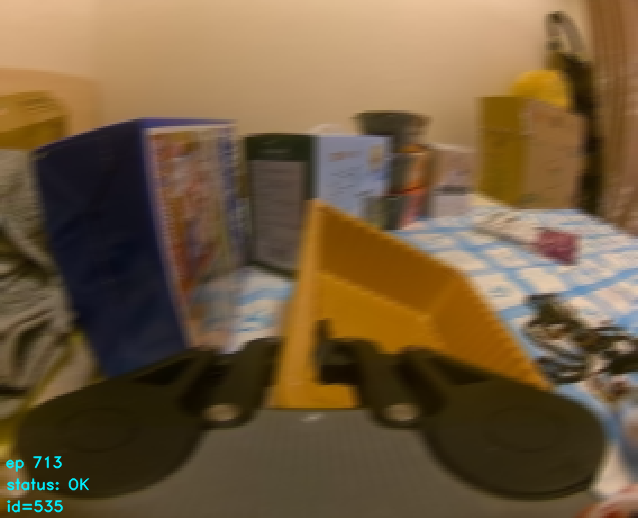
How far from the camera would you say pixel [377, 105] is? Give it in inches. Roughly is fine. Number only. 46
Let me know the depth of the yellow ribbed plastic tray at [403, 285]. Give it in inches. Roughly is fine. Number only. 14
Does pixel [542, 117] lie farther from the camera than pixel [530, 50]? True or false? False.
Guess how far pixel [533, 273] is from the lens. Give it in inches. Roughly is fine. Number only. 18
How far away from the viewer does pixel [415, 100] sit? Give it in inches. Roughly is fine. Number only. 46
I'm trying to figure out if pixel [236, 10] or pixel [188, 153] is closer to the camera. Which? pixel [188, 153]
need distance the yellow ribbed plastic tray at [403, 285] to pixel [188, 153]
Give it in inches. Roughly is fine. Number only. 10
